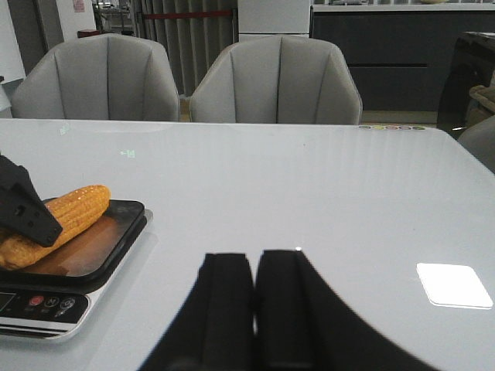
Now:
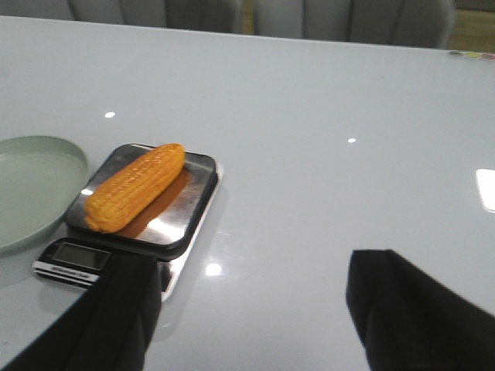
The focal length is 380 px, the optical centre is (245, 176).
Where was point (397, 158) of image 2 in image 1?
[322, 200]
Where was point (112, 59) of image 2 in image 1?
[48, 142]
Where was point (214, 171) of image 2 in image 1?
[142, 213]
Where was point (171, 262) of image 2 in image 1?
[87, 295]
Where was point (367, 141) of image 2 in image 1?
[294, 189]
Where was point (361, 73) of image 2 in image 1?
[286, 143]
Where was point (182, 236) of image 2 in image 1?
[100, 267]
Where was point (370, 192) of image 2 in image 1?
[299, 227]
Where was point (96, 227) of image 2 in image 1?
[2, 260]
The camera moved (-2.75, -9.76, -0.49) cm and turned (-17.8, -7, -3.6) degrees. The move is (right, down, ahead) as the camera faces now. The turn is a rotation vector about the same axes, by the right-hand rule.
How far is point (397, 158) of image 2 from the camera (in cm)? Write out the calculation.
Match in image 1: (322, 200)
Lens distortion: small
Without the rotation = (322, 200) rotated by (17.8, 7, 3.6) degrees = (377, 85)
Disparity in y = 85 - 158 = -73 px
Pixels from centre = 85 - 176 = -91 px
Depth = (focal length * move down - pixels from centre * move ahead) / disparity = (380 * (-9.76) - (-91) * (-0.49)) / (-73) = (-3708.8 - 44.59) / (-73) = -3753.39 / (-73) = 51.4 cm
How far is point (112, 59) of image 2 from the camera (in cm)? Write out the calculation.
Match in image 1: (48, 142)
Lens distortion: small
Without the rotation = (48, 142) rotated by (17.8, 7, 3.6) degrees = (97, 9)
Disparity in y = 9 - 59 = -50 px
Pixels from centre = 9 - 176 = -167 px
Depth = (focal length * move down - pixels from centre * move ahead) / disparity = (380 * (-9.76) - (-167) * (-0.49)) / (-50) = (-3708.8 - 81.83) / (-50) = -3790.63 / (-50) = 75.8 cm
